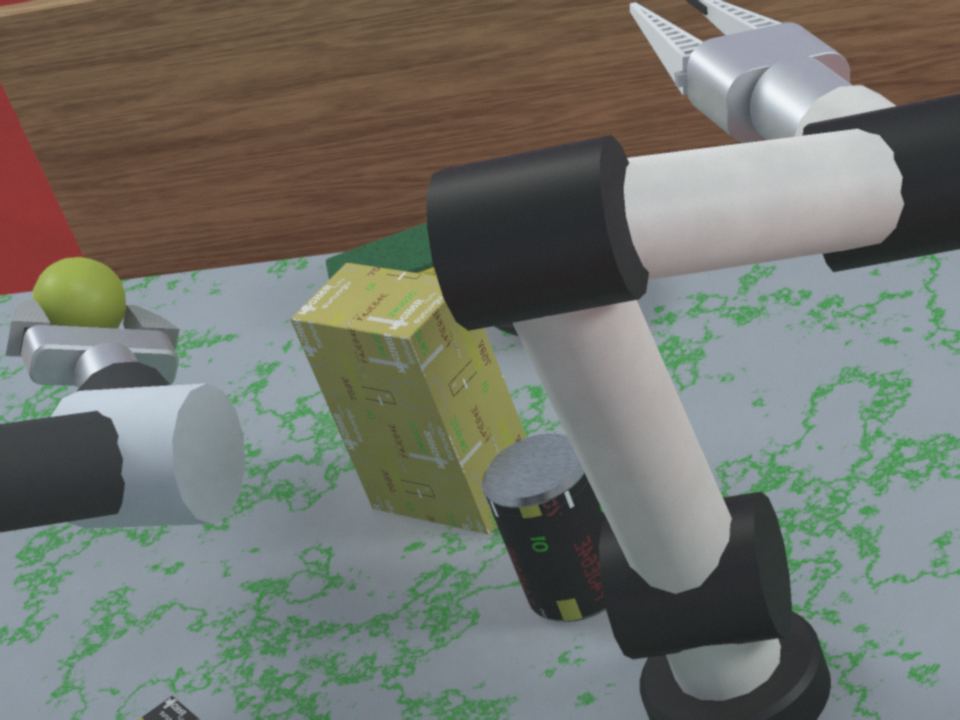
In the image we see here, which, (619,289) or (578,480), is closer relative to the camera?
(619,289)

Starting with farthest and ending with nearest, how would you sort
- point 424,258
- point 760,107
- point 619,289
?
point 424,258 > point 760,107 > point 619,289

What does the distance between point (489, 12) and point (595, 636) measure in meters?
0.720

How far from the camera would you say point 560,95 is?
244.8 centimetres

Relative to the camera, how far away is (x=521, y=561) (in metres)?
1.880

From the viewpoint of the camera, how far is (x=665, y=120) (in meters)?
2.437

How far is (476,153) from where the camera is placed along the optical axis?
8.234 ft

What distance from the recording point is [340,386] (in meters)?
2.000

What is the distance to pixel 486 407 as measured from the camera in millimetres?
1987

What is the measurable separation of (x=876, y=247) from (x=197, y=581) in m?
0.662

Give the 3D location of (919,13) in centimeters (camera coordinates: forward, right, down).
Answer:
(231.0, 35.9, -28.3)

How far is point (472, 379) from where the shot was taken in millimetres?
1971

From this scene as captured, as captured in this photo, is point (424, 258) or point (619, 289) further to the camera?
point (424, 258)

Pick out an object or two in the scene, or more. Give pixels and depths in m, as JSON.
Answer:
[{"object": "box", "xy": [409, 393], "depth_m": 1.955}]

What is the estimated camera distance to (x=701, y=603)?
1684 mm

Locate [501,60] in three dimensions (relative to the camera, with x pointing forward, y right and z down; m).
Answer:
(2.441, 0.019, -0.258)

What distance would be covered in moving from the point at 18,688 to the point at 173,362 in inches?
10.30

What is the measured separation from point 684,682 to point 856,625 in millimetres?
133
